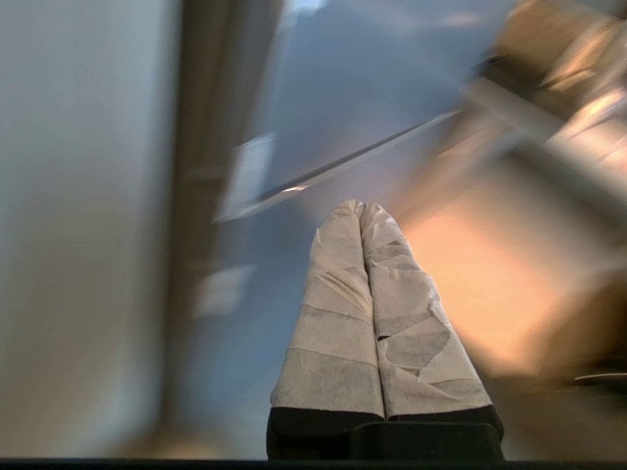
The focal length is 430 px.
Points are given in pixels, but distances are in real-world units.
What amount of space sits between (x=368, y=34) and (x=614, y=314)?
4.913 feet

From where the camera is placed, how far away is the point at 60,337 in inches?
18.24

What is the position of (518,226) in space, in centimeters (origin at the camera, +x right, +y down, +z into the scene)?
(98.2, -4.1, 203.8)

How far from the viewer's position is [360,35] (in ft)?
1.43

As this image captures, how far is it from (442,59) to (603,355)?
135.6 cm

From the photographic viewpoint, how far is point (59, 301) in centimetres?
43.0

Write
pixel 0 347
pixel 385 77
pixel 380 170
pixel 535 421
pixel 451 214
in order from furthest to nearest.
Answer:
pixel 451 214, pixel 535 421, pixel 380 170, pixel 385 77, pixel 0 347

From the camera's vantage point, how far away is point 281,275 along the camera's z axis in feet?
2.10

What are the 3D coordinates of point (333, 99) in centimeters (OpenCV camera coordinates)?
(2.1, -14.9, 47.0)

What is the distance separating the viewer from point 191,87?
14.73 inches

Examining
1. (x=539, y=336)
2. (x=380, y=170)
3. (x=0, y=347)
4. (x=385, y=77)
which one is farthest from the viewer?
(x=539, y=336)

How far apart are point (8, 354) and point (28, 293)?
7.8 centimetres

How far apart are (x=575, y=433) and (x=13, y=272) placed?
1.37 meters

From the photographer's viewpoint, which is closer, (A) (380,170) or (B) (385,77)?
(B) (385,77)

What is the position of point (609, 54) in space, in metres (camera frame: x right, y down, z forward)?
(0.784, -0.478, 1.123)

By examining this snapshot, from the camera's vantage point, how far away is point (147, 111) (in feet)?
1.18

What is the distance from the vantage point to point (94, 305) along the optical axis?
1.563 feet

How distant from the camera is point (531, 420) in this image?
4.122ft

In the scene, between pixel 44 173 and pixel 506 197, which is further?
pixel 506 197

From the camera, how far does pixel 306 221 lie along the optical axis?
59.8 centimetres

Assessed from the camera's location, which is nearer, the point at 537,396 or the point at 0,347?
the point at 0,347

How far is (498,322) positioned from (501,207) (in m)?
0.79

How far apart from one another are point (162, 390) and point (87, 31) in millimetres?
626
